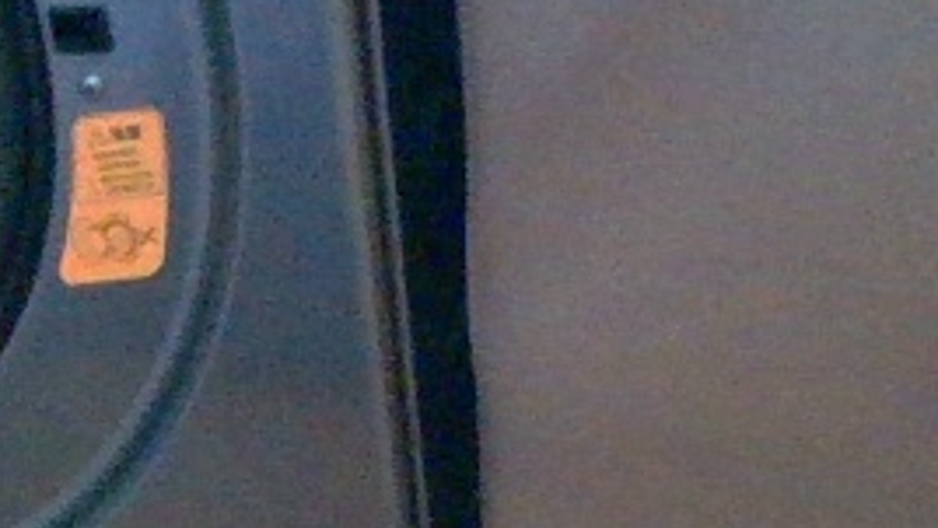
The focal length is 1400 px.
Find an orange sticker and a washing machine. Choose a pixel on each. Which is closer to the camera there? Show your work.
Orange sticker: at (120, 208), depth ≈ 40.2 cm
Washing machine: at (134, 442), depth ≈ 44.7 cm
Compare the depths: 40.2 < 44.7
Closer to the camera: orange sticker
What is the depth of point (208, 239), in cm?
40.5
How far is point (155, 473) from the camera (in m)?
0.452
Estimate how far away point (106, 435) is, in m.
0.447
